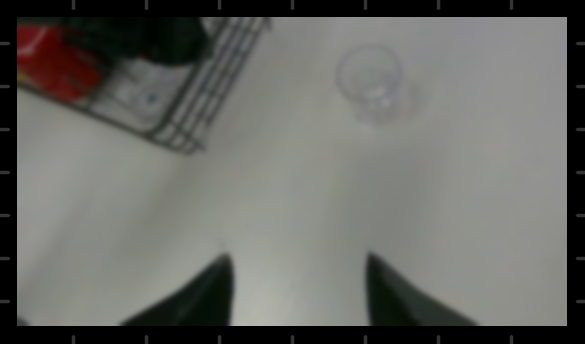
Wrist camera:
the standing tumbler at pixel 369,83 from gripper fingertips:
379 millimeters
